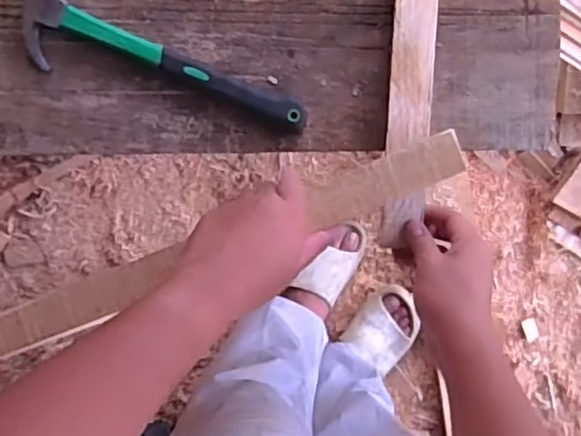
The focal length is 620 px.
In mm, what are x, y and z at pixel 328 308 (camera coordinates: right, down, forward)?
(80, 173, 1210)

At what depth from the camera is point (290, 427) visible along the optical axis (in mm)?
746

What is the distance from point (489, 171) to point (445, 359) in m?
0.745

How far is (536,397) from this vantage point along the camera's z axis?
1.257 m

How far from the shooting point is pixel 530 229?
1.173 m

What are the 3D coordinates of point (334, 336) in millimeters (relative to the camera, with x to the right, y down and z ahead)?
(96, 235, 1258)

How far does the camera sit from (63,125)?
0.614 m

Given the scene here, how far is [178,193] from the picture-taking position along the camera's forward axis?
4.171ft

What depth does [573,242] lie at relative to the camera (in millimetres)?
1156

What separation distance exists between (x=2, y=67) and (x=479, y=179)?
0.830 metres

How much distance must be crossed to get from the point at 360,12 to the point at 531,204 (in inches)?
29.12

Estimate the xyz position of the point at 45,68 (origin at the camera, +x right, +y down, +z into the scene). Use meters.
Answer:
(-0.213, -0.137, 0.598)

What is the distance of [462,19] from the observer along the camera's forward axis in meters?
0.570

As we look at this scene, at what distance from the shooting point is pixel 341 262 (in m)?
1.210

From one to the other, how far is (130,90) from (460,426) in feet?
1.364

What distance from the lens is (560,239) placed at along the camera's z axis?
116.4 cm

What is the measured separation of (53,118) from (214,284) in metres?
0.249

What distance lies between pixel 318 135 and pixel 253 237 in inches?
5.47
